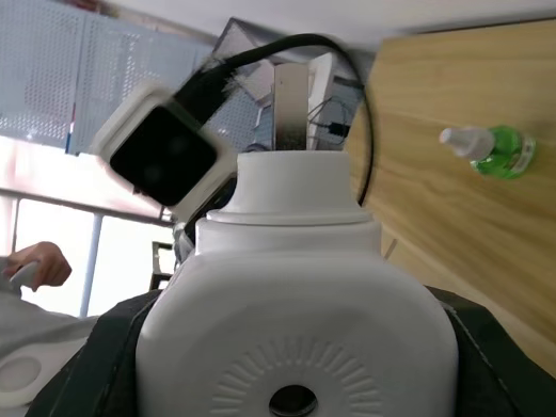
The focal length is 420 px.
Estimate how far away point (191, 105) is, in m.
0.19
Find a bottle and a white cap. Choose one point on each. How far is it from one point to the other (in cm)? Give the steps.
Bottle: at (498, 151), depth ≈ 35.8 cm
White cap: at (471, 143), depth ≈ 35.5 cm
Gap in the image plane ≈ 2.7 cm
Depth gap = 35.8 - 35.5 = 0.3 cm
Total distance = √(gap in the image plane² + depth gap²) = √(2.7² + 0.3²) = 2.7 cm
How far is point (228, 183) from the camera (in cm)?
21.1
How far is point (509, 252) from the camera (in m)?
0.36
